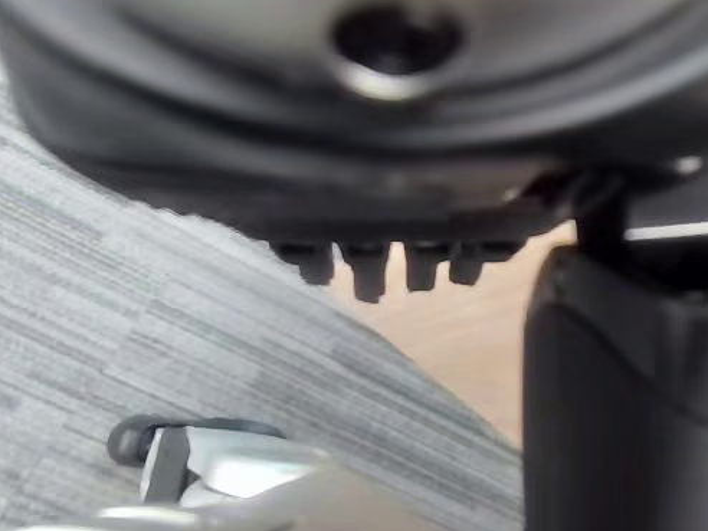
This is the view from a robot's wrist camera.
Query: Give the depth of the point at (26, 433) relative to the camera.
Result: Roughly 18.6in.
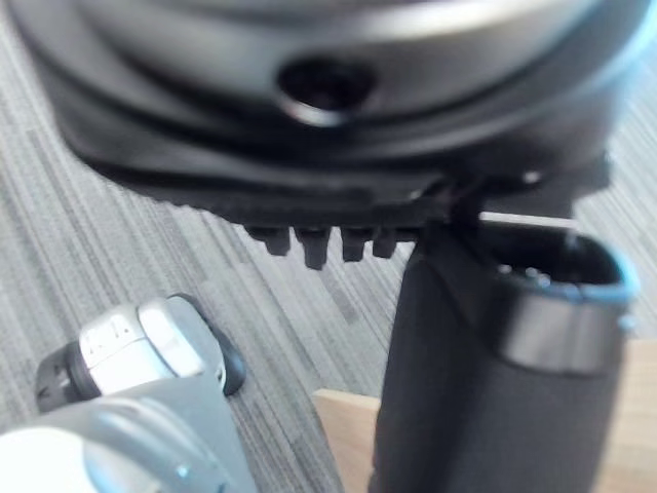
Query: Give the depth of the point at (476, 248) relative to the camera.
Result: Roughly 2.3in.
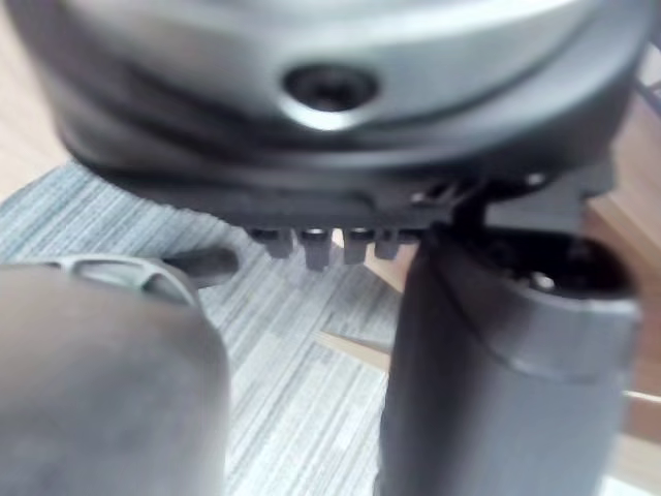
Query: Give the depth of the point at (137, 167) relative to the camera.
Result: Roughly 2.2in.
